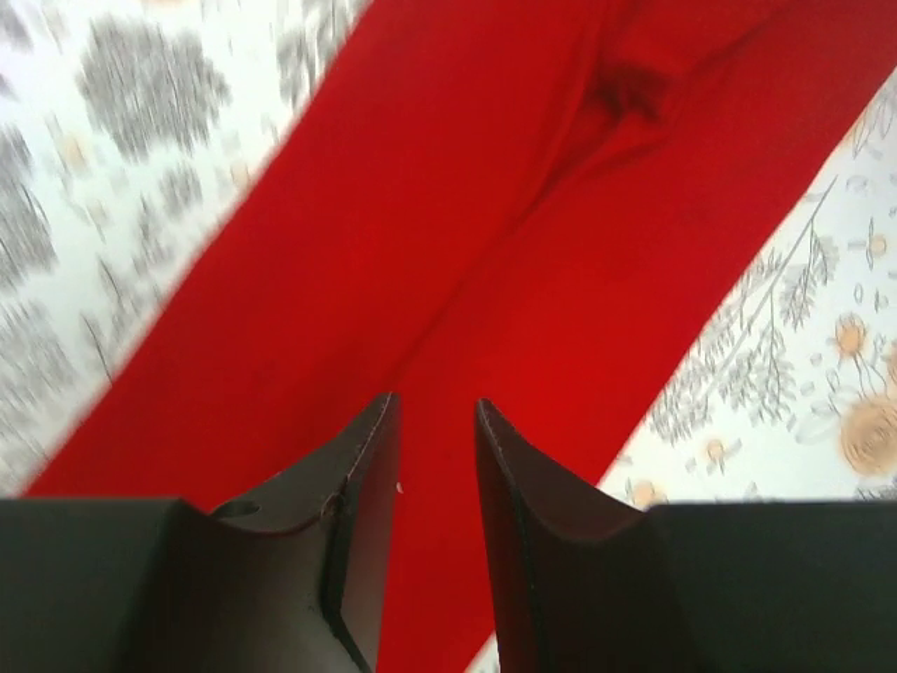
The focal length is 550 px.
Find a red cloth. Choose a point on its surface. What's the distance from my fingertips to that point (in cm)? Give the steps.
Where the fingertips would meet: at (432, 408), depth: about 14.9 cm
Red cloth: at (519, 195), depth: about 24.8 cm
Ahead = object depth - fingertip depth = 24.8 - 14.9 = 9.9 cm
Right of the fingertips: about 3.8 cm
Down from the fingertips: about -8.4 cm
Total distance = sqrt(ahead^2 + right^2 + down^2) = sqrt(9.9^2 + 3.8^2 + (-8.4)^2) = 13.5 cm
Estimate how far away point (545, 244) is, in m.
0.252
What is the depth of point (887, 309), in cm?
27.7
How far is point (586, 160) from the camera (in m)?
0.250
